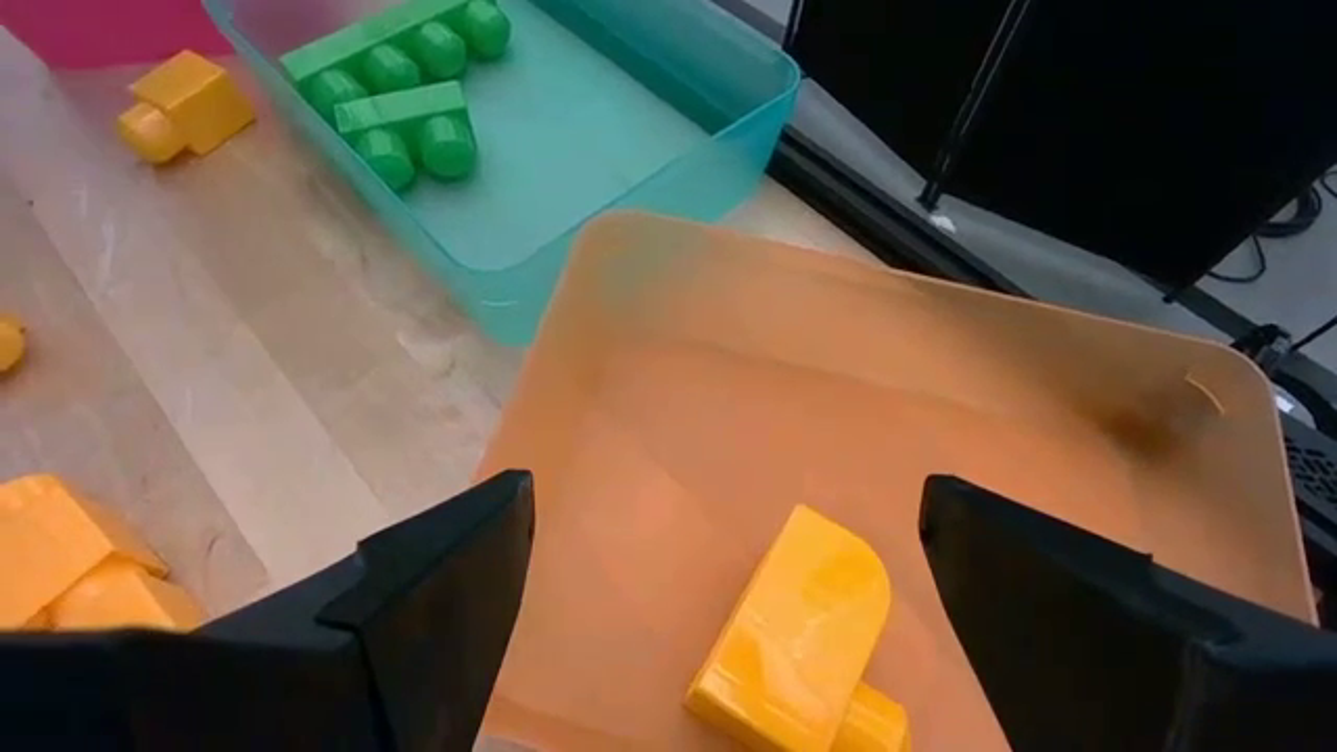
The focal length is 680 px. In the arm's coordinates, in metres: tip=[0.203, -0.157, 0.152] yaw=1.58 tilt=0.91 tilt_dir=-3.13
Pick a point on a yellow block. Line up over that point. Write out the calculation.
Yellow block: at (805, 625)
Spot straight below the gripper: (703, 661)
Offset right in the image ≈ 0.026 m
Offset up in the image ≈ -0.001 m
Image right, in the arm's axes = (cos(yaw), sin(yaw)) = (cos(1.58), sin(1.58)) = (-0.009, 1.000)
Image up, in the arm's axes = (-sin(yaw), cos(yaw)) = (-1.000, -0.009)
Move = offset right × image right + offset up × image up = 0.026 × (-0.009, 1.000) + (-0.001) × (-1.000, -0.009) = (0.001, 0.026) m
New position = tip + move = (0.203, -0.157) + (0.001, 0.026) = (0.204, -0.131) m
Length of the move = √(0.001² + 0.026²) = 0.026 m
Lined up to begin with (within 0.02 m)? 0.026 ≥ 0.02, so no
